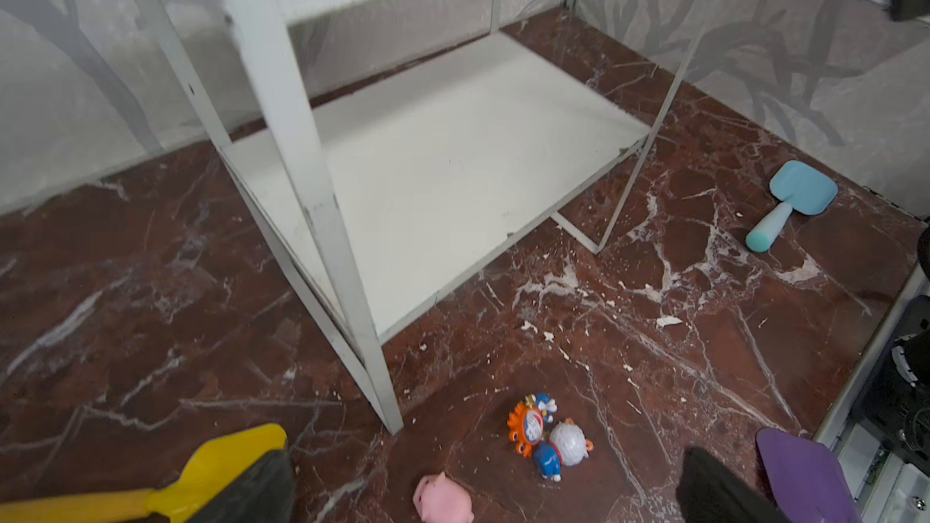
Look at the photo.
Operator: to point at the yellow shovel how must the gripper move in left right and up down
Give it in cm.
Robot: left by 28.9, then down by 20.2
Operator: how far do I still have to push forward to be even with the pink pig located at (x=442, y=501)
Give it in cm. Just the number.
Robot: 12.7
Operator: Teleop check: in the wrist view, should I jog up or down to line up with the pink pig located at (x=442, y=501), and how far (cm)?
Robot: down by 21.0
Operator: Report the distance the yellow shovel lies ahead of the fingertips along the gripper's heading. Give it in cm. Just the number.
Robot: 11.9
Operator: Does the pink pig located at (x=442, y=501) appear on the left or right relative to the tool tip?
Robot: left
